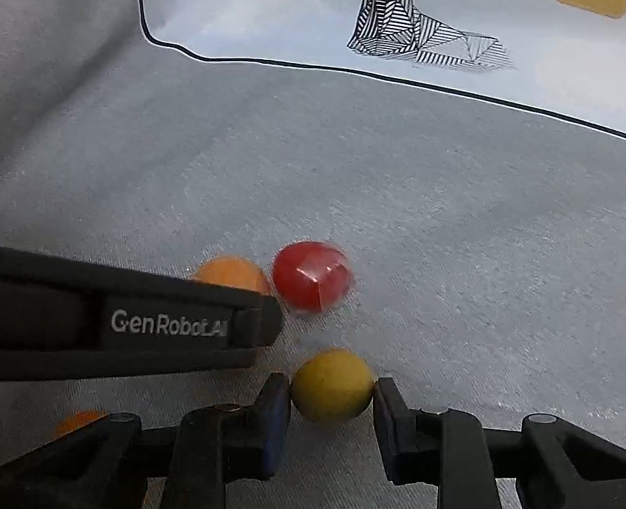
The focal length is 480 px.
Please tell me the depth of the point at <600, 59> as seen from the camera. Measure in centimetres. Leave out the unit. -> 30.3
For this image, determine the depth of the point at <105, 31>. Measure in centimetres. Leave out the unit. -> 30.9
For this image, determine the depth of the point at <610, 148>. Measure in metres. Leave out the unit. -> 0.263
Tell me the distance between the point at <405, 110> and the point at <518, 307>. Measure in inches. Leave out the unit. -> 6.0
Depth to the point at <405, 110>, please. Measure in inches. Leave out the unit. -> 11.7
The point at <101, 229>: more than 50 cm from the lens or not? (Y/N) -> N
